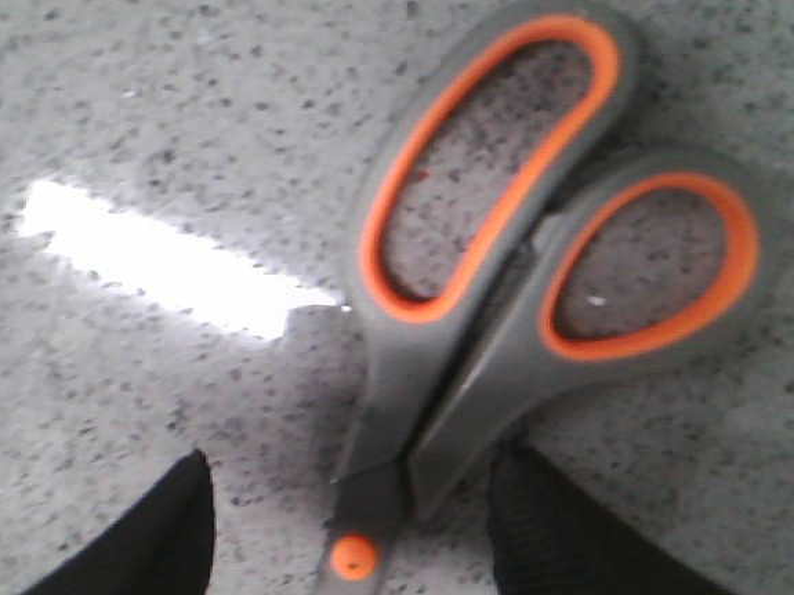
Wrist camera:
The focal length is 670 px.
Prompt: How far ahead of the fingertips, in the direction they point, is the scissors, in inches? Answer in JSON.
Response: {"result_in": 1.2}

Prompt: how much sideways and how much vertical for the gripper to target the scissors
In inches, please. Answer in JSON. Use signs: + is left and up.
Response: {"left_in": -0.8, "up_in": 1.0}

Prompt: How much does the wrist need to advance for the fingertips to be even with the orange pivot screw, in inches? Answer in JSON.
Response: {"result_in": 0.8}

